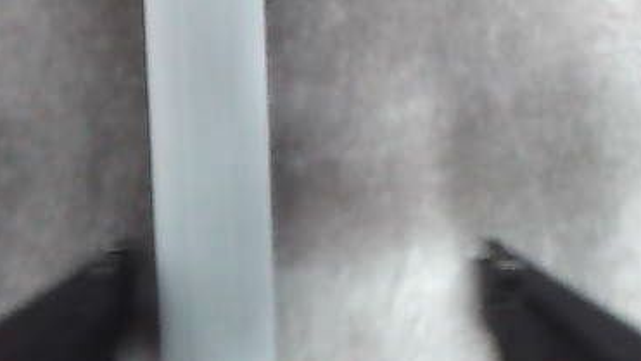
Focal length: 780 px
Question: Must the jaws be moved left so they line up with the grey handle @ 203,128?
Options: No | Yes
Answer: Yes

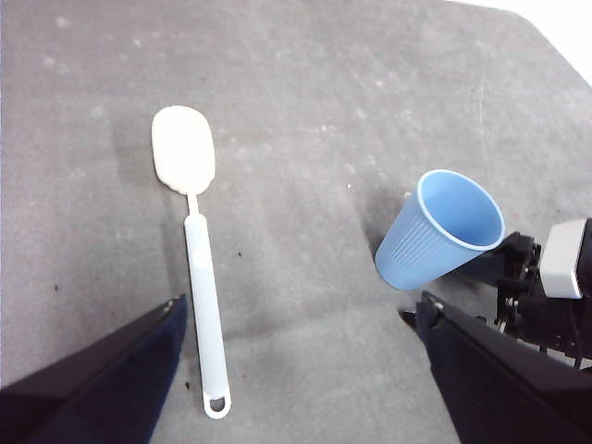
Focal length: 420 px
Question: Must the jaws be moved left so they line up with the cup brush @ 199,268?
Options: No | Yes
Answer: Yes

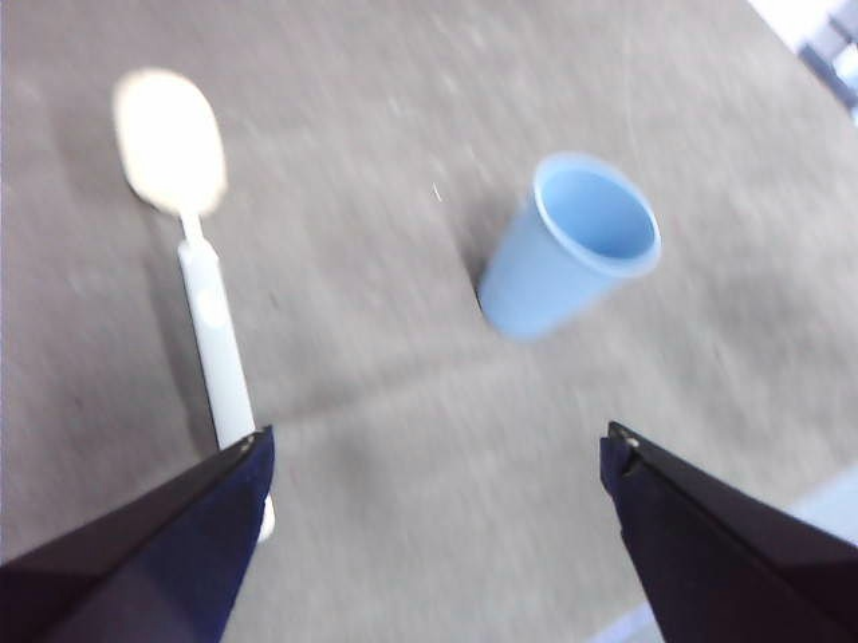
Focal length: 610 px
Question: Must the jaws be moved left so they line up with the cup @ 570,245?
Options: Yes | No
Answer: No

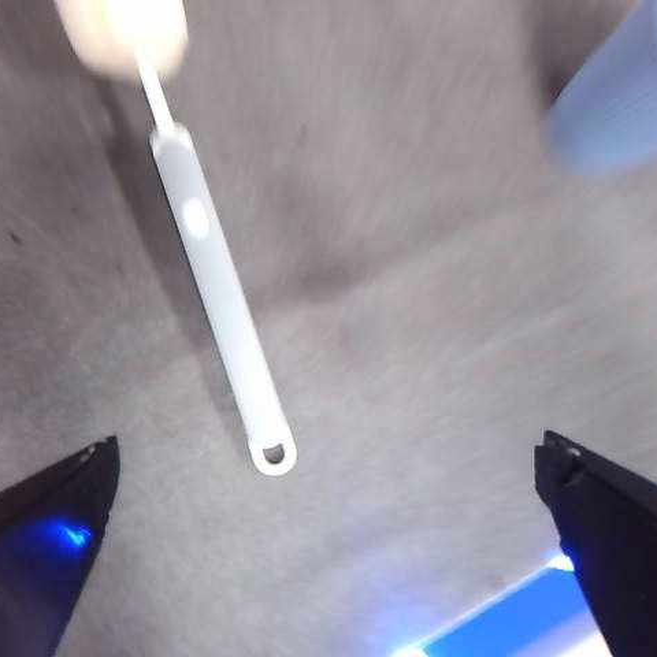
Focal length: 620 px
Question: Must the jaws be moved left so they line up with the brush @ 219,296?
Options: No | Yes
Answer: Yes

